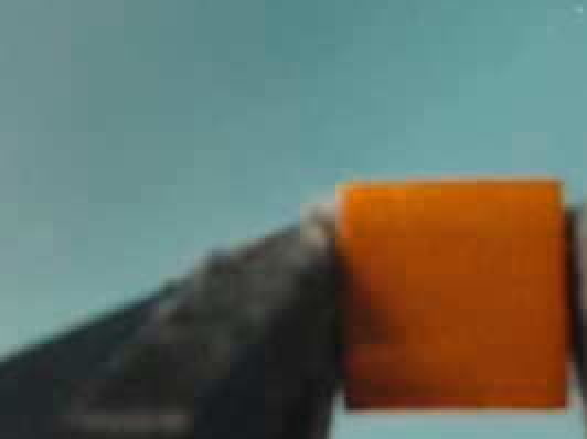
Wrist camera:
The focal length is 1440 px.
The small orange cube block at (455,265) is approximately 21 mm in width.
